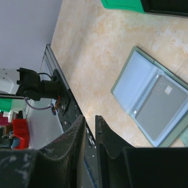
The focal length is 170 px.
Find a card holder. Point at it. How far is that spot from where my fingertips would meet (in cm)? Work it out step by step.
Where the fingertips would meet: at (90, 118), depth ≈ 14.9 cm
Card holder: at (133, 82), depth ≈ 29.3 cm
Ahead = object depth - fingertip depth = 29.3 - 14.9 = 14.4 cm
Right of the fingertips ≈ 7.0 cm
Down from the fingertips ≈ -4.2 cm
Straight-line distance = sqrt(ahead^2 + right^2 + down^2) = sqrt(14.4^2 + 7.0^2 + (-4.2)^2) = 16.6 cm
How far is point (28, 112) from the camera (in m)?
1.034
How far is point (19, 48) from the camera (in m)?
0.766
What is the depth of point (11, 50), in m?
0.756
